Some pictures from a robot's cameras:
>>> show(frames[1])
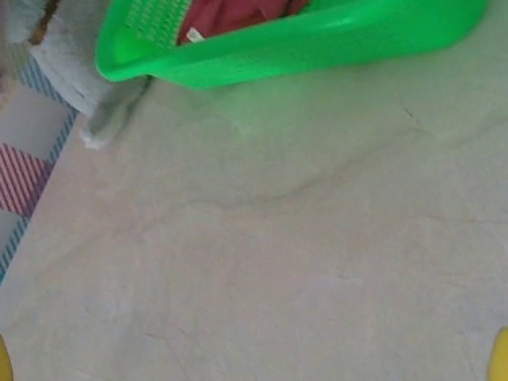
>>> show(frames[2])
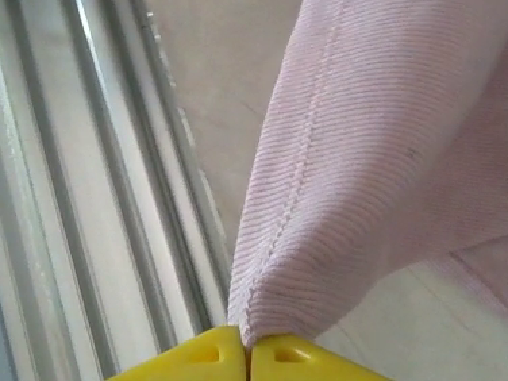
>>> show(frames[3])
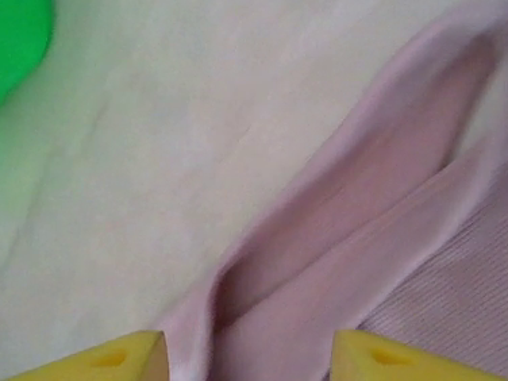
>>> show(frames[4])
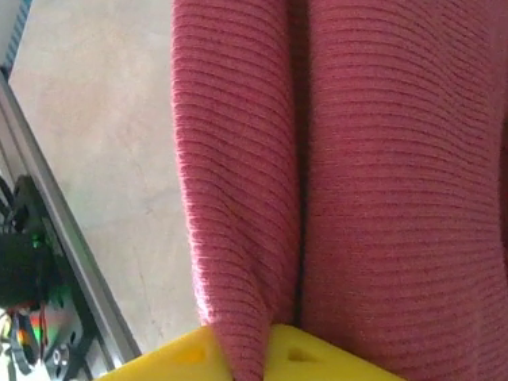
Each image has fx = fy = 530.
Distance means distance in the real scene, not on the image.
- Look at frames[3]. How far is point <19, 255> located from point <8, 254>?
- approximately 17mm
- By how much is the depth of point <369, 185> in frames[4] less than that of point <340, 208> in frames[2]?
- 30mm
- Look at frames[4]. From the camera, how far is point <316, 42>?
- approximately 86mm
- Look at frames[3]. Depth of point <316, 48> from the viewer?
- approximately 195mm
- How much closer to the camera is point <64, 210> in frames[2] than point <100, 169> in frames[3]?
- 40mm
